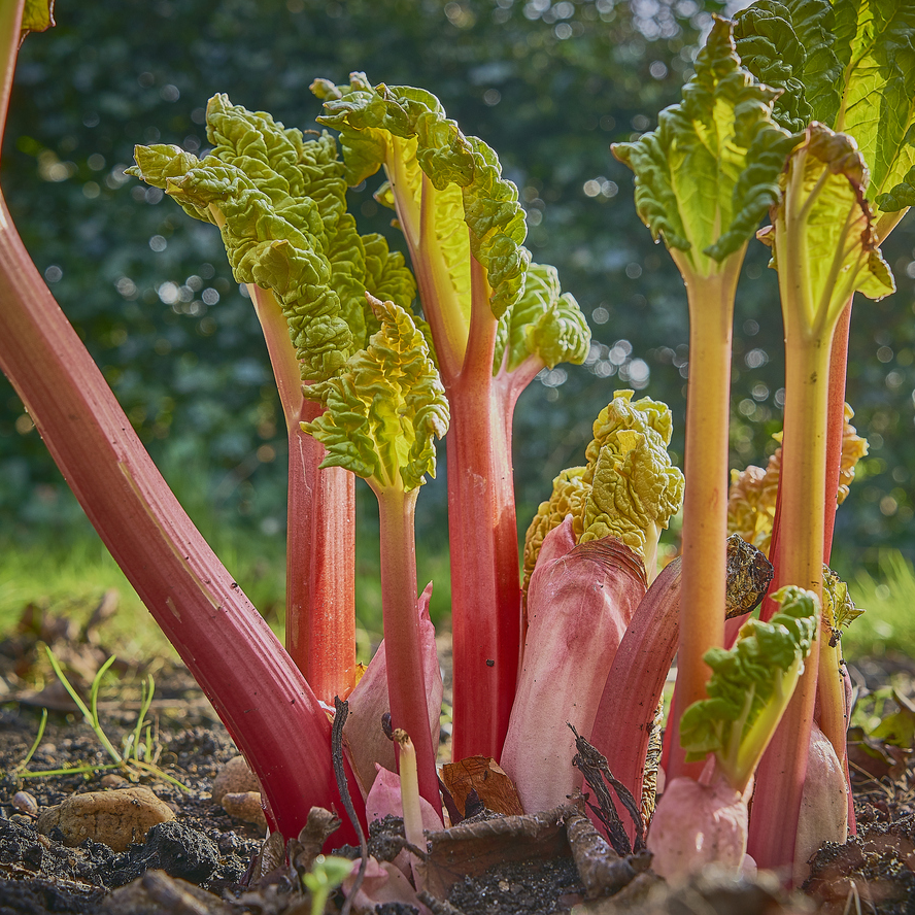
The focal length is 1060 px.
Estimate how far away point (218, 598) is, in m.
0.312
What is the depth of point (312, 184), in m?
0.371
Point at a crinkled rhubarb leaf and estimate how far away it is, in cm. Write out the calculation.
Location: (278, 225)
Edges: (208, 104), (363, 344)
Apparent span = sqrt((363 - 208)**2 + (344 - 104)**2) = 286 px
Real span ~ 9.3 cm
Depth = focal length * real span / apparent span = 1060 * 9.3 / 286 = 34.5 cm
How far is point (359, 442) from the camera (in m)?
0.306
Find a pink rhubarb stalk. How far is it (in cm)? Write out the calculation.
Location: (479, 539)
Edges: (427, 187), (488, 755)
Apparent span = sqrt((488 - 427)**2 + (755 - 187)**2) = 571 px
Real span ~ 18.9 cm
Depth = focal length * real span / apparent span = 1060 * 18.9 / 571 = 35.1 cm
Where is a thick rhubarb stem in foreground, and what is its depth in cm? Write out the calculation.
Location: (797, 573)
Edges: (778, 867), (811, 337)
Apparent span = sqrt((811 - 778)**2 + (867 - 337)**2) = 531 px
Real span ~ 15.0 cm
Depth = focal length * real span / apparent span = 1060 * 15.0 / 531 = 29.9 cm
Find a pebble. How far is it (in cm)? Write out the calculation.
Location: (105, 816)
Edges: (36, 823), (172, 810)
Apparent span = sqrt((172 - 36)**2 + (823 - 810)**2) = 137 px
Real span ~ 4.9 cm
Depth = focal length * real span / apparent span = 1060 * 4.9 / 137 = 37.9 cm
